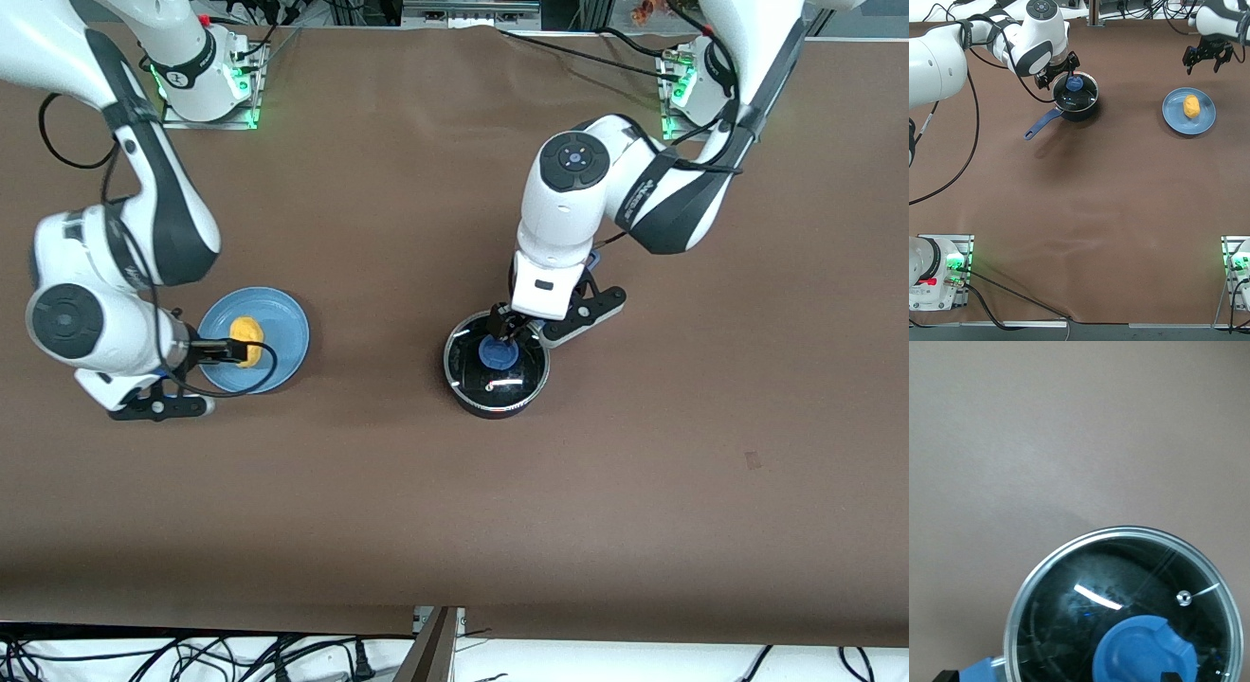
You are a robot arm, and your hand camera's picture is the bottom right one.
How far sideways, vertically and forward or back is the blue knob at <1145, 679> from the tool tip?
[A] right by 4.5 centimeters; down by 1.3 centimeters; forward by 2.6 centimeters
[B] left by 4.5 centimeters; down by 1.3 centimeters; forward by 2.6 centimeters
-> [A] right by 4.5 centimeters; down by 1.3 centimeters; forward by 2.6 centimeters
